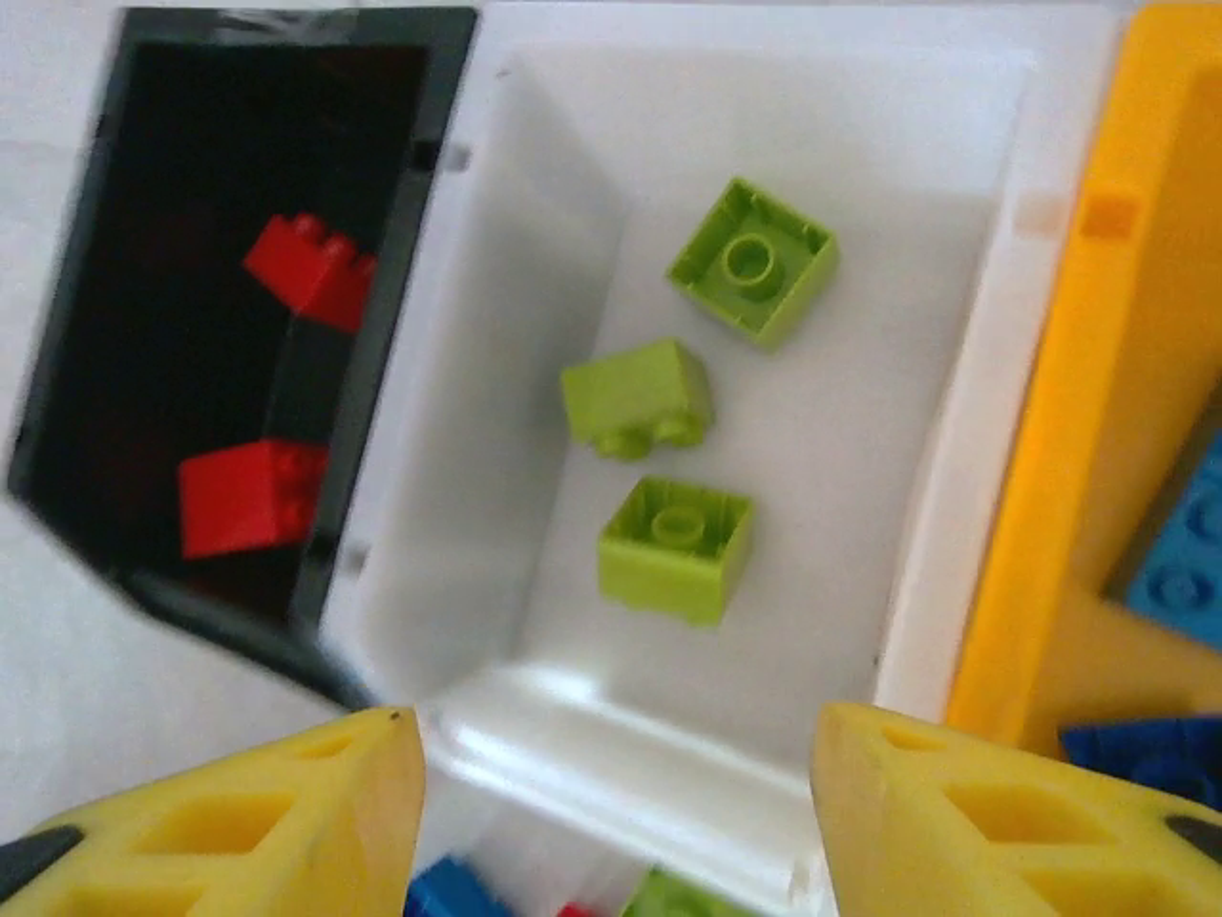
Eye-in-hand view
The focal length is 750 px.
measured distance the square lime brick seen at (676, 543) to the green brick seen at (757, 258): 7.6 cm
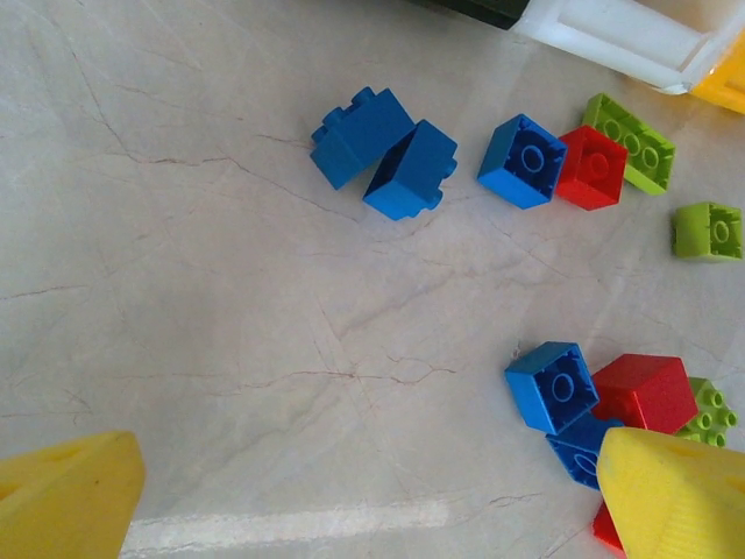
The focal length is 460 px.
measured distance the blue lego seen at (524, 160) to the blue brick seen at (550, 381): 10.6 cm
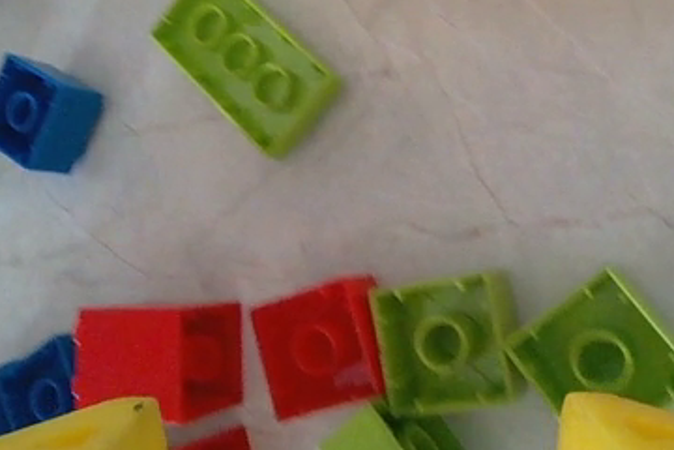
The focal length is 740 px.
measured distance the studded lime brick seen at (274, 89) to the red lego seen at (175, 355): 8.3 cm
